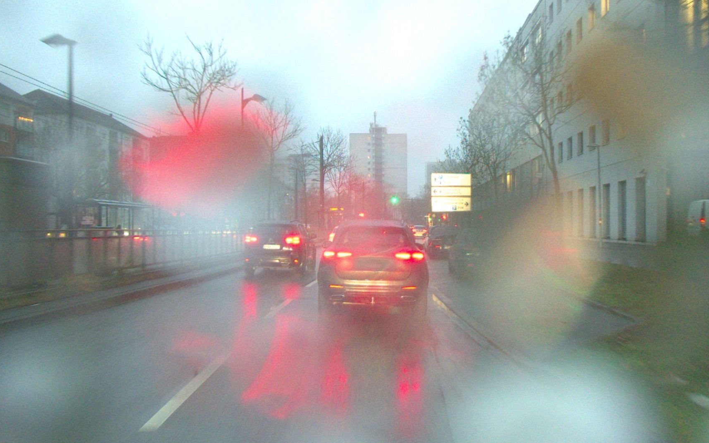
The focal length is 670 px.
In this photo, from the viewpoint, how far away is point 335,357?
10.2 meters

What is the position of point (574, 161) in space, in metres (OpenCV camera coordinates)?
(14.60, -3.82, 43.98)

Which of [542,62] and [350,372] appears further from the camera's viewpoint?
[542,62]

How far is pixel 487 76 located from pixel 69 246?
14.6m

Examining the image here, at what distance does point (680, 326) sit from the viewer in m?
8.79

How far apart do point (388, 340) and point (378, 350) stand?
20 cm

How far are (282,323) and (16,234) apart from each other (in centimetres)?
471

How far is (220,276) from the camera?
19.7m

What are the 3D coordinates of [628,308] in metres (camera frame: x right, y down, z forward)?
(4.53, 1.38, 10.94)

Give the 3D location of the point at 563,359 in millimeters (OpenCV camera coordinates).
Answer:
(2274, 1429, 7240)

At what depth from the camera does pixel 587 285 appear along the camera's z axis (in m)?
14.3

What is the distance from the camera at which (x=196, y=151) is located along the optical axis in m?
22.8

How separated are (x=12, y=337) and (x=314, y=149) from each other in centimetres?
5038

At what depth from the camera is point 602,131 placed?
3790 centimetres

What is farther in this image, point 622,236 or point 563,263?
point 622,236

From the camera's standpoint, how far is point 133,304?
1293cm

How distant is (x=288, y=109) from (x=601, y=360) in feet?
92.3

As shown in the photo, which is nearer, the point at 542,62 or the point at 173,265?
the point at 173,265

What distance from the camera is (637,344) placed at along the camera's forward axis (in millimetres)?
7478

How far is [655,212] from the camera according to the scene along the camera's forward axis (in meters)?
30.0

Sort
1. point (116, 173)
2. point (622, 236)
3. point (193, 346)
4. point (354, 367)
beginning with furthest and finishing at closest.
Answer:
point (116, 173) > point (622, 236) > point (354, 367) > point (193, 346)

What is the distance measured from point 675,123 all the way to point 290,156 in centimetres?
2633

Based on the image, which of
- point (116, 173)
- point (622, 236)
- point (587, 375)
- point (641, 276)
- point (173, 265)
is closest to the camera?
point (587, 375)
